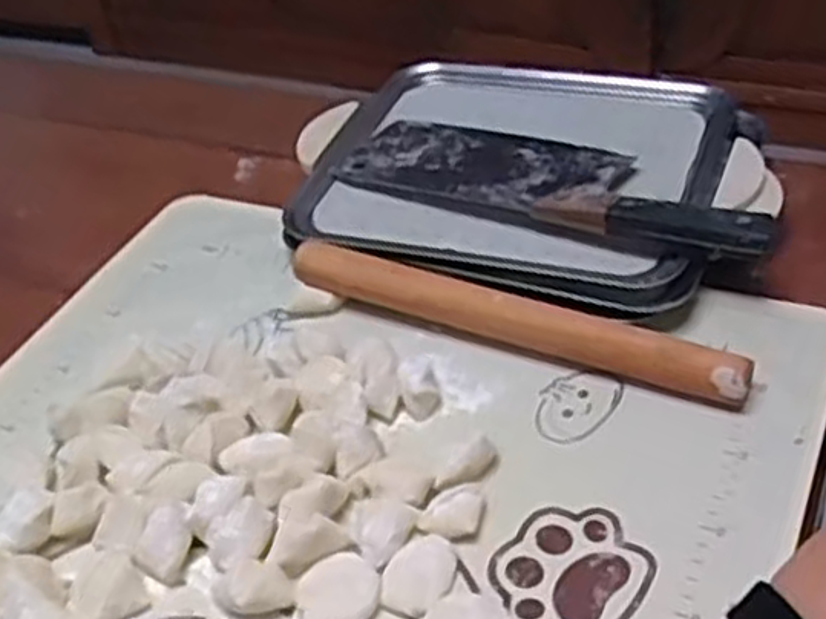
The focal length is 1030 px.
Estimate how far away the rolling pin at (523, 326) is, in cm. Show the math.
Edge pixels: (291, 259), (750, 387)
Physical size ≈ 26.3 cm
Apparent size = √((750 - 291)² + (387 - 259)²) = 477 px
Depth = focal length × physical size / apparent size = 1030 × 26.3 / 477 = 56.8 cm
